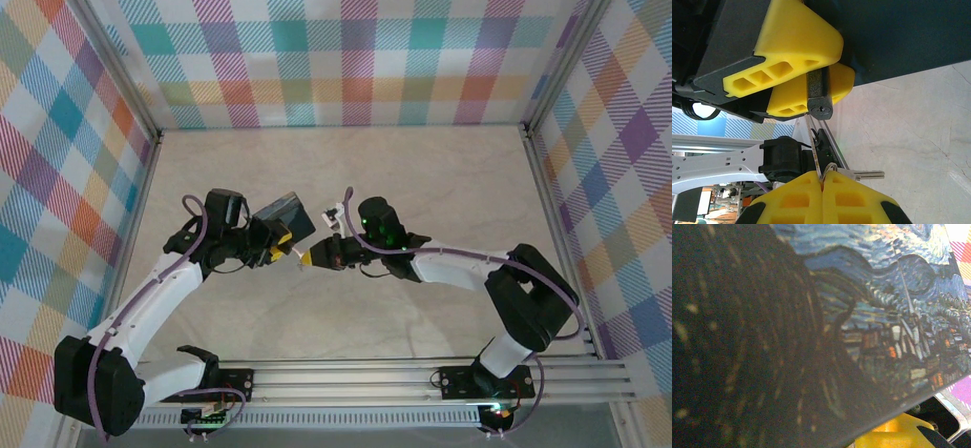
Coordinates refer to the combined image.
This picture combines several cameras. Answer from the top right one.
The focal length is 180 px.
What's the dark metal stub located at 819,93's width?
11 millimetres.
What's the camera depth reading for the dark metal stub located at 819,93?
88 millimetres.
